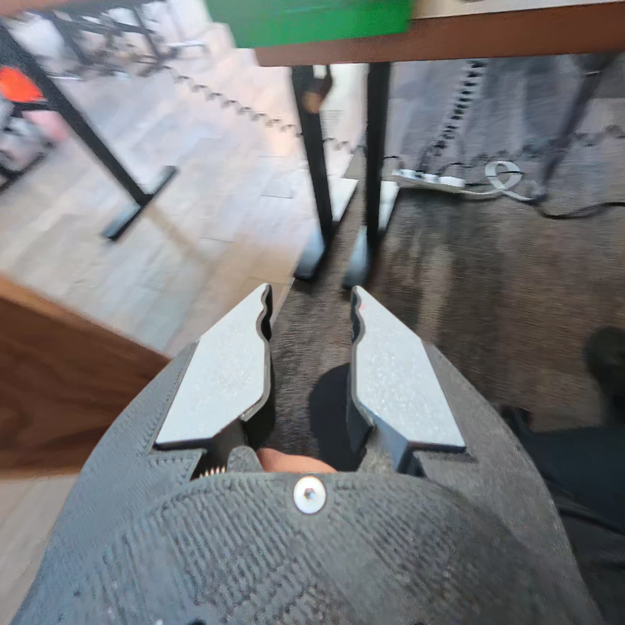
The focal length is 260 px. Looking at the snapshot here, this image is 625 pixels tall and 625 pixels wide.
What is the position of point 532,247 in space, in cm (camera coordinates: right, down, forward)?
(74.3, -22.1, 88.6)

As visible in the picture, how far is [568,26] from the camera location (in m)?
0.23

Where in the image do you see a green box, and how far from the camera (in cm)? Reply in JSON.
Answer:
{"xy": [304, 20], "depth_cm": 25.0}

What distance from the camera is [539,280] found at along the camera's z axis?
82.6 centimetres

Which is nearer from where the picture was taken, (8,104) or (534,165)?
(534,165)

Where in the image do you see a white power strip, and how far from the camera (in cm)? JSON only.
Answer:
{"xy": [429, 177], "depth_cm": 106.1}

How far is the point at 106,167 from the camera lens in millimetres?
1185

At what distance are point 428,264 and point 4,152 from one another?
3.14 meters

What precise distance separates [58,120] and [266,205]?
7.766 feet

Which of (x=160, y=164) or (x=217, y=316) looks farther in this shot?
(x=160, y=164)

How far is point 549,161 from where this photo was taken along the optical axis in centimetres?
105.5

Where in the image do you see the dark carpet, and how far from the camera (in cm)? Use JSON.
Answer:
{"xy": [490, 277], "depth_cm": 85.9}

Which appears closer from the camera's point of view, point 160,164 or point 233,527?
point 233,527

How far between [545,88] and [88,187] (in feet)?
8.36

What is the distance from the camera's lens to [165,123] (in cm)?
183.4

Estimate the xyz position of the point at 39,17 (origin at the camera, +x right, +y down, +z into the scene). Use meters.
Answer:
(-2.948, -3.187, 2.835)

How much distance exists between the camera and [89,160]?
176.0 centimetres

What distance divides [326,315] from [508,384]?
0.54 metres

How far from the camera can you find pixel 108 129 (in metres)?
1.95

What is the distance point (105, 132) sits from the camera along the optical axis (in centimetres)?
192.7
